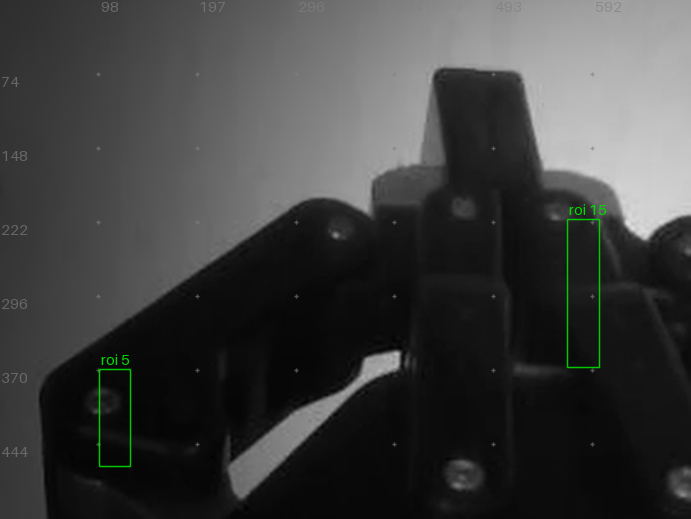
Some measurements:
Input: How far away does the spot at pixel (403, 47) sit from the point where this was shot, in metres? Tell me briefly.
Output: Depth: 0.426 metres.
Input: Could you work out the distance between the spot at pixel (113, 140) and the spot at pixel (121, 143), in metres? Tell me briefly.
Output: 0.002 metres or so.
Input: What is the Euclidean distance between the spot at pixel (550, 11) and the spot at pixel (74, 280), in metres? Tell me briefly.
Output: I'd say 0.161 metres.
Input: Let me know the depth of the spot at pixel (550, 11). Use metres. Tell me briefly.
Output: Estimated at 0.424 metres.
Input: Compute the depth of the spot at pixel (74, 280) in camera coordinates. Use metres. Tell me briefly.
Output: The camera is 0.455 metres from the spot at pixel (74, 280).
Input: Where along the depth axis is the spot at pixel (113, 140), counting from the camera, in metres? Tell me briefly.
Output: 0.434 metres from the camera.
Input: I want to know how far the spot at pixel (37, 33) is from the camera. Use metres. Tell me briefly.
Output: It's 0.418 metres away.
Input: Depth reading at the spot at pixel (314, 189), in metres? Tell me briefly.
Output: The depth is 0.445 metres.
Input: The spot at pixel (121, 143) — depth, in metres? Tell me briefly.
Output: Maybe 0.435 metres.
